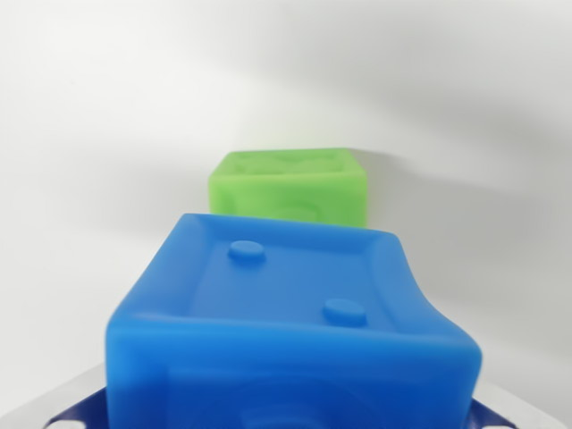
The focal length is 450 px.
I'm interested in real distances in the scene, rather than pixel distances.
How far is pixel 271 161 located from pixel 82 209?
0.096 m

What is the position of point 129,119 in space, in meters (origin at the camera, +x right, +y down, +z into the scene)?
(-0.072, -0.042, 0.198)

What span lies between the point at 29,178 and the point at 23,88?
39 millimetres

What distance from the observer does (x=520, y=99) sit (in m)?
0.195

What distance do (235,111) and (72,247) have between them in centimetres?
10.1

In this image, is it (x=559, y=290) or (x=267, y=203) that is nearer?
(x=267, y=203)

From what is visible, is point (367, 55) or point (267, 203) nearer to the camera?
point (267, 203)

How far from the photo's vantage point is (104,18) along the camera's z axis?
0.186 meters

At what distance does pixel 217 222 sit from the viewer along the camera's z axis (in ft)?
0.351

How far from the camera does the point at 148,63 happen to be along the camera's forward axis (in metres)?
0.192

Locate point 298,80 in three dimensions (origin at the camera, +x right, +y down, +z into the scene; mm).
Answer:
(2, -58, 193)

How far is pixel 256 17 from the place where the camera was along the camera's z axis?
186mm

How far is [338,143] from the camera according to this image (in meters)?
0.201

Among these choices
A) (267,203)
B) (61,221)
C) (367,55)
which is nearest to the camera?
(267,203)

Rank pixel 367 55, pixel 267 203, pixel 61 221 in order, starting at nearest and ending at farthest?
1. pixel 267 203
2. pixel 367 55
3. pixel 61 221

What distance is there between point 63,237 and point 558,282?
0.236 metres

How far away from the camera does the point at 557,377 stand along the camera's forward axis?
235mm

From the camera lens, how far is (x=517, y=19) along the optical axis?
7.31 inches

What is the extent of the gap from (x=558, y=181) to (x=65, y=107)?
0.220 metres

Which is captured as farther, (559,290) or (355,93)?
(559,290)

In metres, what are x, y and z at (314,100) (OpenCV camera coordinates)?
(0.009, -0.050, 0.195)

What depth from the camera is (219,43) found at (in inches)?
7.44

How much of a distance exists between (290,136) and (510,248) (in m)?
0.116
